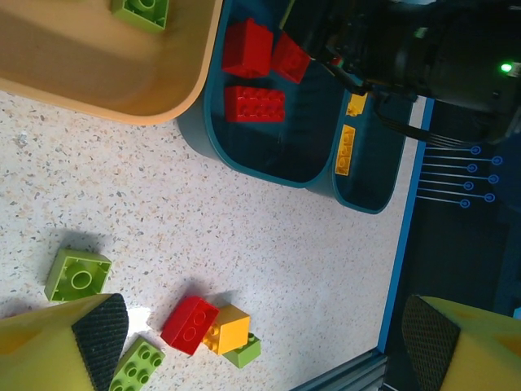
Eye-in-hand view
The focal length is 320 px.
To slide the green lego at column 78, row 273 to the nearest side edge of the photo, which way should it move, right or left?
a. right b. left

b.

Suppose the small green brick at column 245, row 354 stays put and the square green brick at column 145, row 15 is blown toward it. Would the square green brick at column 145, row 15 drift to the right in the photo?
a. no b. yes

b.

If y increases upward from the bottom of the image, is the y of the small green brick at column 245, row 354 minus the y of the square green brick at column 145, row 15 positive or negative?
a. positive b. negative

b.

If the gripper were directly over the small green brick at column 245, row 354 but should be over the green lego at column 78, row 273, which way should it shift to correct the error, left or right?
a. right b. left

b.

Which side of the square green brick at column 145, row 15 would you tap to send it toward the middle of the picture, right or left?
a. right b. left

b.

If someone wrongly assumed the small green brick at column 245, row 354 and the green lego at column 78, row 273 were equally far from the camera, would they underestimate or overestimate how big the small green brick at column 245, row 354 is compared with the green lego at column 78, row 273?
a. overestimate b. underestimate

b.

